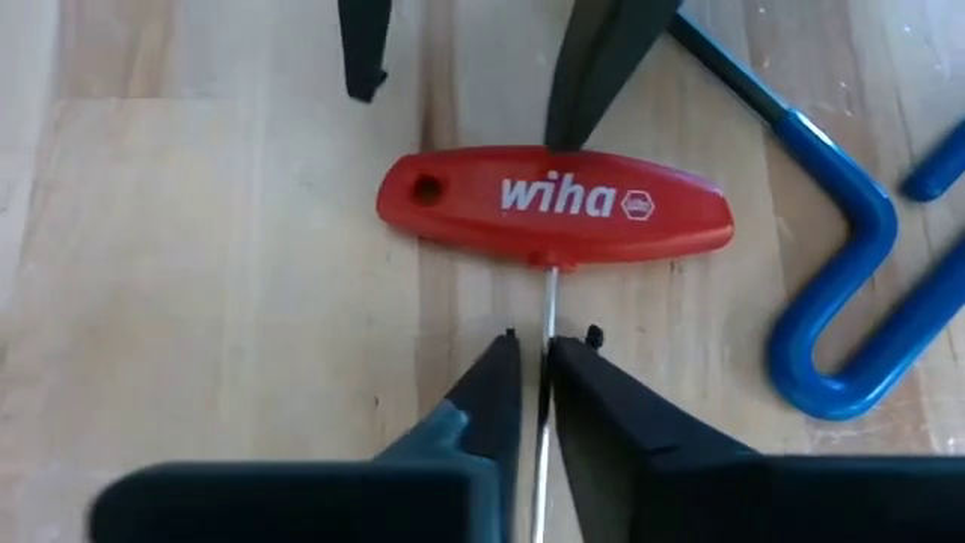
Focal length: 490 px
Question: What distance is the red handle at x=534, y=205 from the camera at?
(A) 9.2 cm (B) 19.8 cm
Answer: A

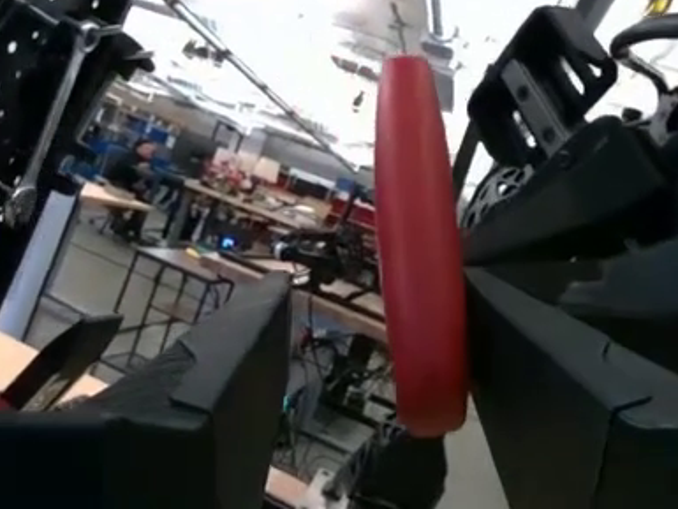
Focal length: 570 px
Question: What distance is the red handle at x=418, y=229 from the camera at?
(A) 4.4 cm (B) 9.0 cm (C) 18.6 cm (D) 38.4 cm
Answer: B

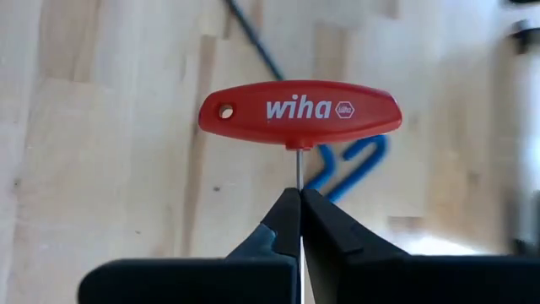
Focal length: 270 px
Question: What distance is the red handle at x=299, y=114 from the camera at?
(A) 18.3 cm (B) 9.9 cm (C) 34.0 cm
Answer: B

